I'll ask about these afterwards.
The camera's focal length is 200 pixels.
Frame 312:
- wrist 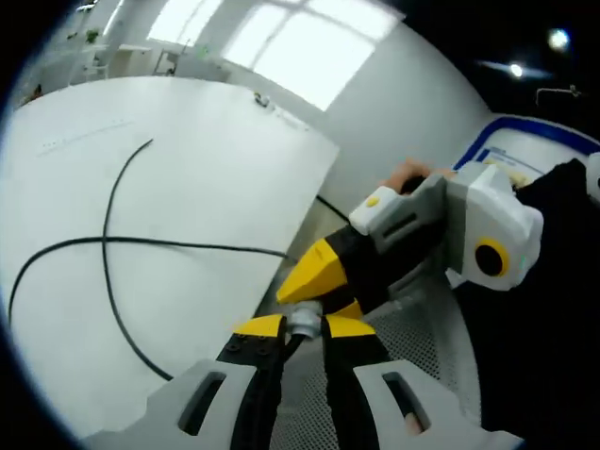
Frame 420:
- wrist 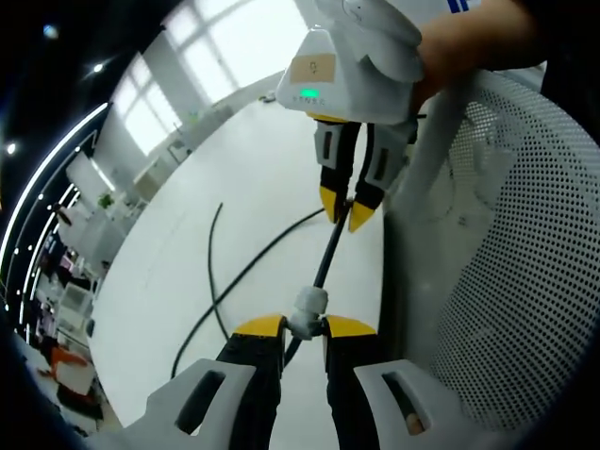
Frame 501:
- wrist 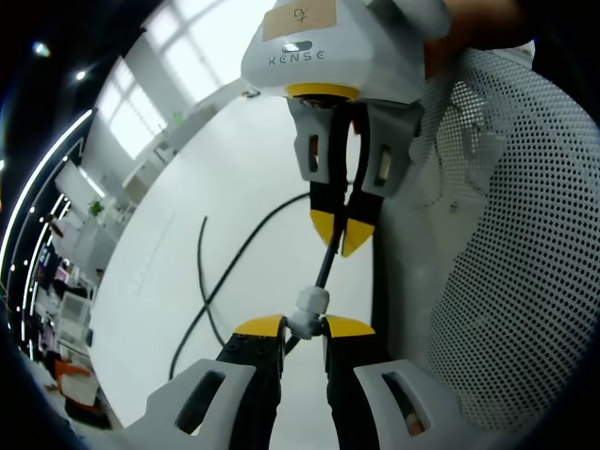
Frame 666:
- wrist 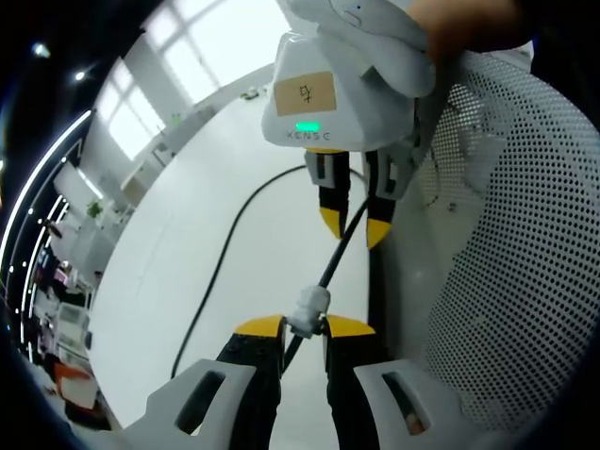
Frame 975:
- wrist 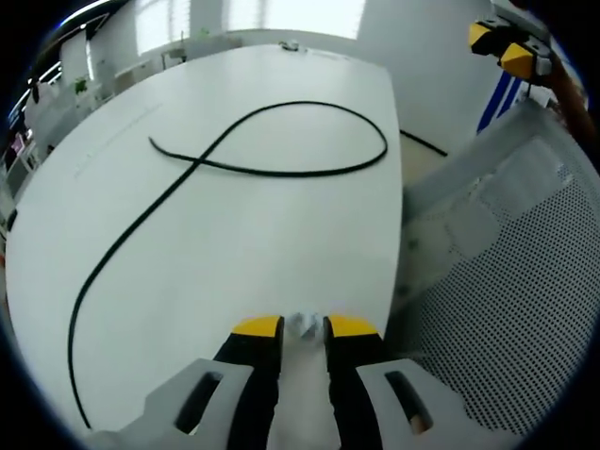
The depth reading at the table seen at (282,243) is 18.1 centimeters.
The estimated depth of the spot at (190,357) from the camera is 11.4 centimeters.
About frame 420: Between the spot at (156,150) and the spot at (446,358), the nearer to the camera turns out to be the spot at (446,358).
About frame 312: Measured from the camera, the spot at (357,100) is 195.3 centimeters away.
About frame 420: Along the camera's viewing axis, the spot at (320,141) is 16.7 centimeters out.
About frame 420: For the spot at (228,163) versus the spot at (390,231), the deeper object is the spot at (228,163).
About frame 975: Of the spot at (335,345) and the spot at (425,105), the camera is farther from the spot at (425,105).
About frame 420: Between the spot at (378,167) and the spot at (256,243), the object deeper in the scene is the spot at (256,243).
